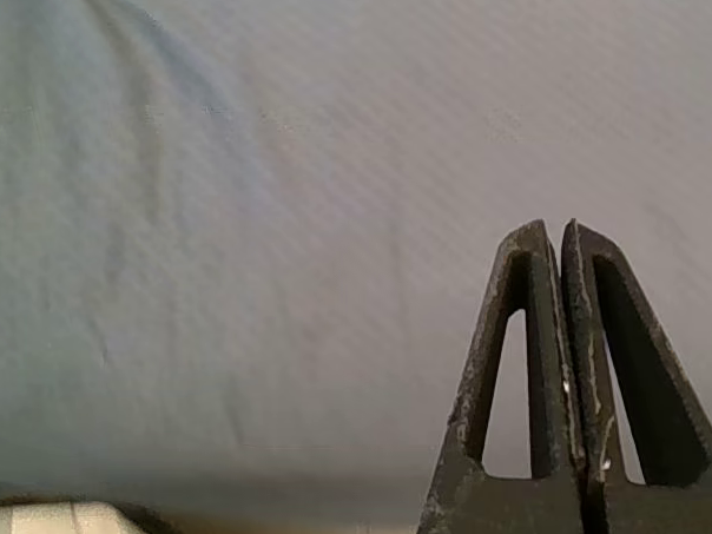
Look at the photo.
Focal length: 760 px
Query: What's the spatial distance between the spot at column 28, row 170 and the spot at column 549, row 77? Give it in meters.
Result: roughly 0.225 meters
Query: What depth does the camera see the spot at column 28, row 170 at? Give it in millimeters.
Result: It's roughly 342 millimeters from the lens.
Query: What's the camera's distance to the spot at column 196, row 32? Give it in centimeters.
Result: The depth is 34.8 centimeters.
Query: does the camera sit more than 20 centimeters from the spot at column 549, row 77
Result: yes
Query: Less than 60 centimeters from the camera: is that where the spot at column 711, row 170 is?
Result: yes
